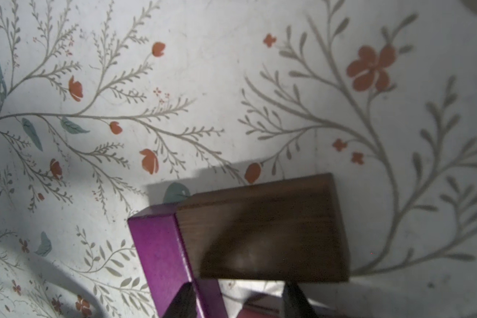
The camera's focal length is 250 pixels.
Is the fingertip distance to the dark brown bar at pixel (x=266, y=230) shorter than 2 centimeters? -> Nope
